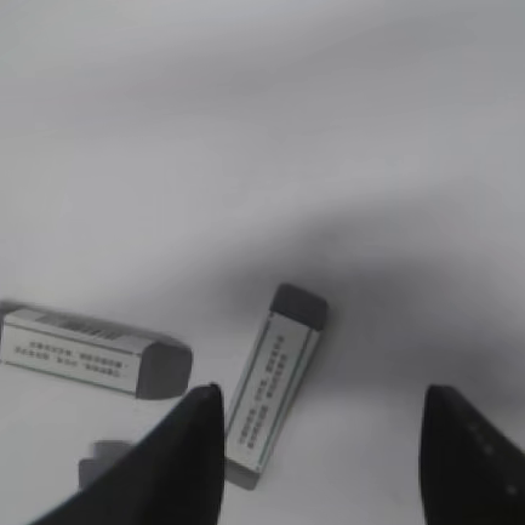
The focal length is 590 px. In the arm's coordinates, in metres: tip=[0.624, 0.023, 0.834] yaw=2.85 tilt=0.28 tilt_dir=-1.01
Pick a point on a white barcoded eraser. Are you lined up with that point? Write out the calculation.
White barcoded eraser: pixel (286, 342)
Spot straight below the gripper: (357, 357)
Error right in the image ~ -0.019 m
Error up in the image ~ 0.007 m
Image right, in the arm's axes = (cos(yaw), sin(yaw)) = (cos(2.85), sin(2.85)) = (-0.958, 0.287)
Image up, in the arm's axes = (-sin(yaw), cos(yaw)) = (-0.287, -0.958)
Move = error right * image right + error up * image up = -0.019 * (-0.958, 0.287) + 0.007 * (-0.287, -0.958) = (0.016, -0.012) m
Target = tip + move = (0.624, 0.023) + (0.016, -0.012) = (0.640, 0.011) m
Distance to move = sqrt(0.016**2 + (-0.012)**2) = 0.02000 m
Lined up (within 0.02 m)? 0.02000 >= 0.02, so no
